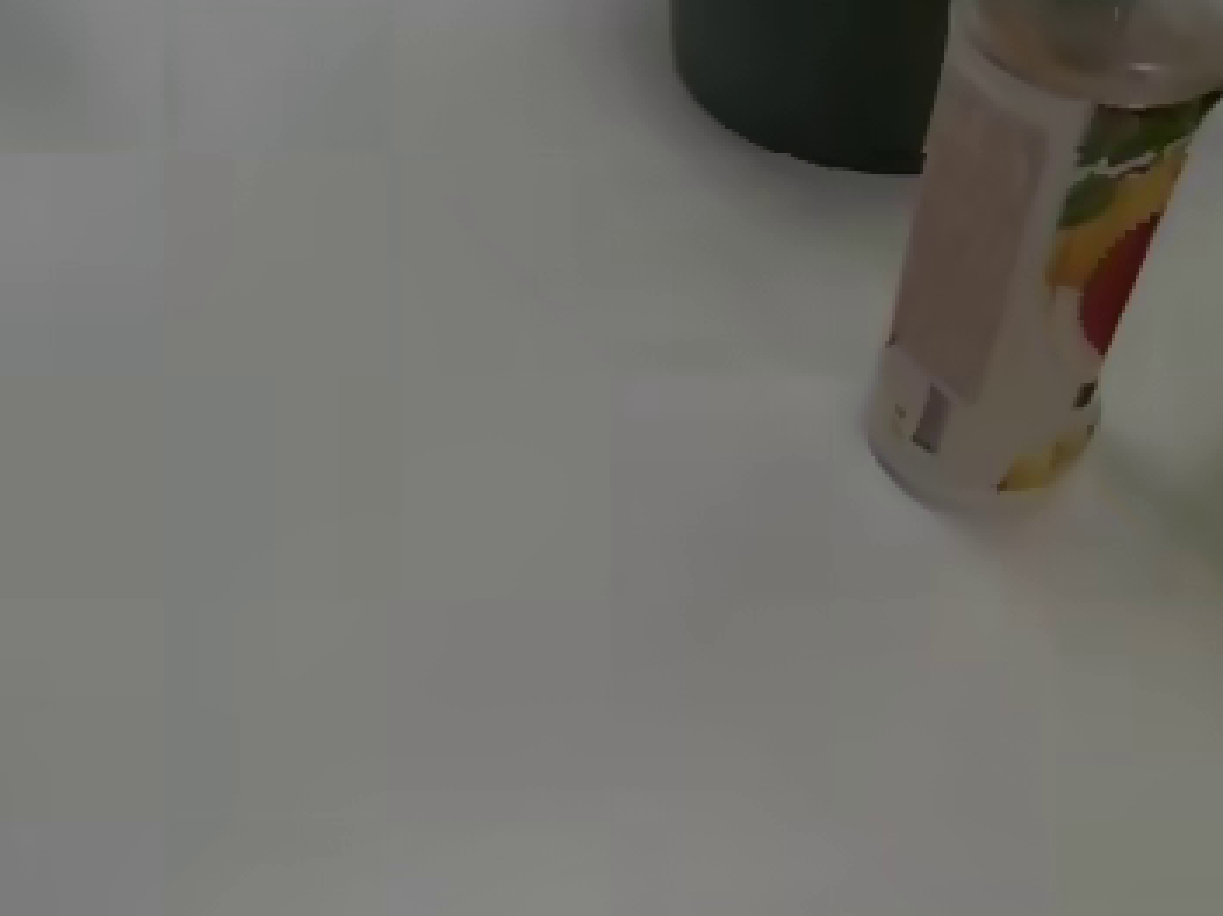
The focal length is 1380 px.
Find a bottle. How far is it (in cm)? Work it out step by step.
Position in the image: (1081, 53)
Edge pixels: (948, 45), (1196, 128)
Span in pixels = sqrt((1196 - 948)**2 + (128 - 45)**2) = 262 px
True span ~ 5.8 cm
Depth = focal length * true span / span in pixels = 1380 * 5.8 / 262 = 30.5 cm
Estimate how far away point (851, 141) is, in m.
0.491
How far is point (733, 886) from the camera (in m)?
0.328
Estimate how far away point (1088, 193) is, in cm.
31.2
